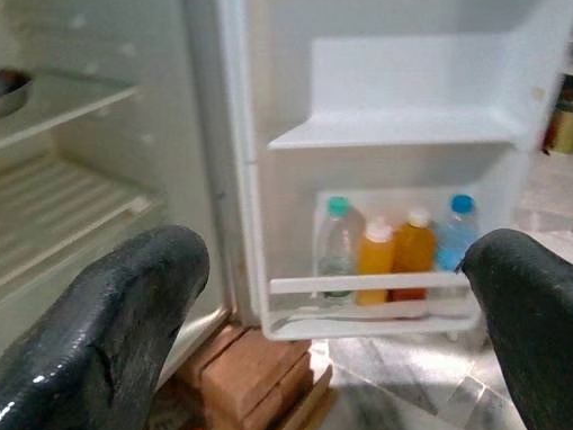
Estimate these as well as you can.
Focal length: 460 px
Is the point at 163,295 or is the bottles seen at 401,250 the farther one from the camera?
The bottles seen at 401,250.
is the point at 208,180 closer than 41 cm to the camera
Nope.
Need to know how much deeper the point at 297,357 is than the point at 248,221. Measure in centimeters.
23.9 cm.
In three-dimensional space, how far apart are the point at 248,221 and the bottles seen at 401,250? Measure in centimeters.
22.6 cm.
Distance of the point at 456,418 from the lens? Measure in centimeters.
88.3 cm.
How far back from the lens is the point at 500,358? Measure in centimeters.
9.0 cm.
What's the 3D distance the point at 208,180 to the point at 428,351? Measure in centimeters.
66.6 cm.
Less than 50 cm from the camera: is that where the point at 428,351 is?
Nope.
